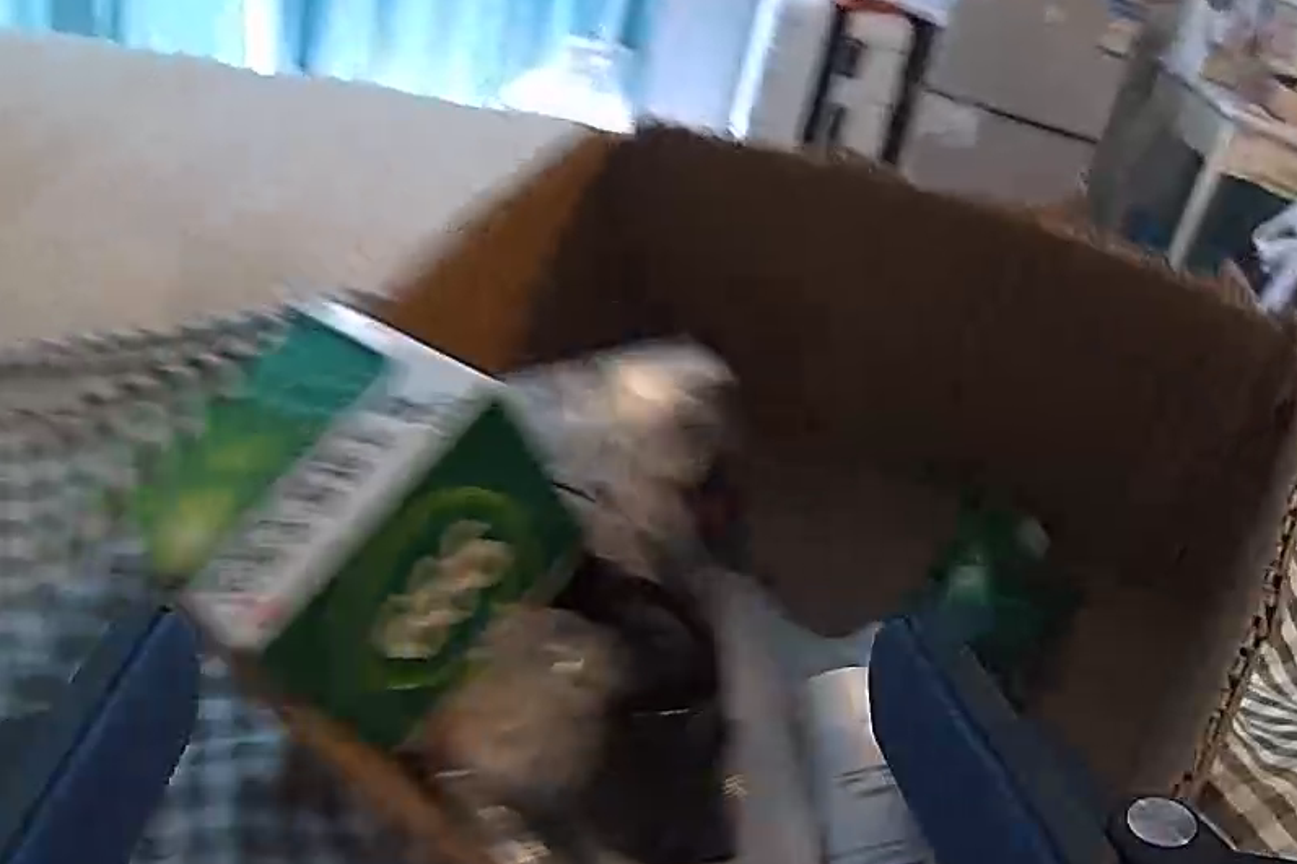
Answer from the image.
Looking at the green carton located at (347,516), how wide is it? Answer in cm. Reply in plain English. From the image, the width of the green carton located at (347,516) is estimated at 9.5 cm.
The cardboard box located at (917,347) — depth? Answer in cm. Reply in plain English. Along the camera's viewing axis, the cardboard box located at (917,347) is 33.6 cm out.
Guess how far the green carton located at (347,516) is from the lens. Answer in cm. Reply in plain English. The green carton located at (347,516) lies at roughly 23.3 cm from the camera.
